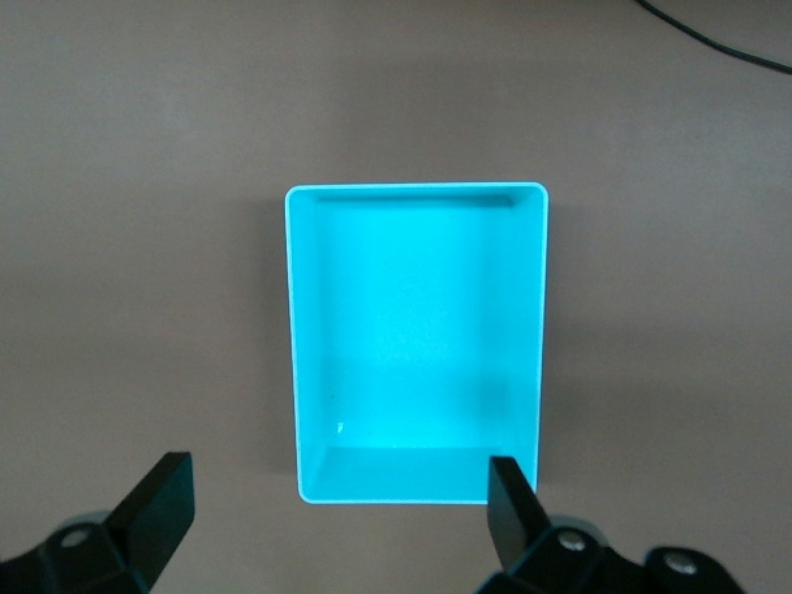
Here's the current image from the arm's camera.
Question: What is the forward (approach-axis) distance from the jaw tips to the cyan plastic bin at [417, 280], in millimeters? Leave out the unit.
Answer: 409

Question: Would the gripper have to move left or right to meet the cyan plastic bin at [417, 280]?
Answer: right

